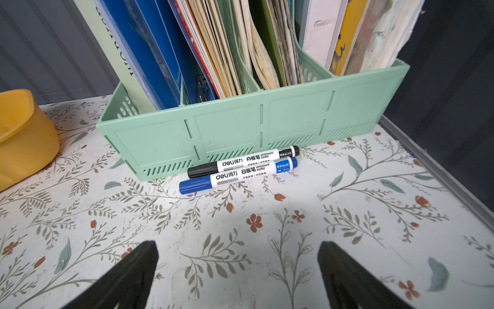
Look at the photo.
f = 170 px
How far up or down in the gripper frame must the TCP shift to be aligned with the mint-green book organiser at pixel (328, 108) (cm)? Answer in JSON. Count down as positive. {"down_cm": -3.9}
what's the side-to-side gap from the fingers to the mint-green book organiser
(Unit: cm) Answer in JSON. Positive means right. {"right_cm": 10.4}
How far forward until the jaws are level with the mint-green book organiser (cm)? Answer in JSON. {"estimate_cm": 14.2}
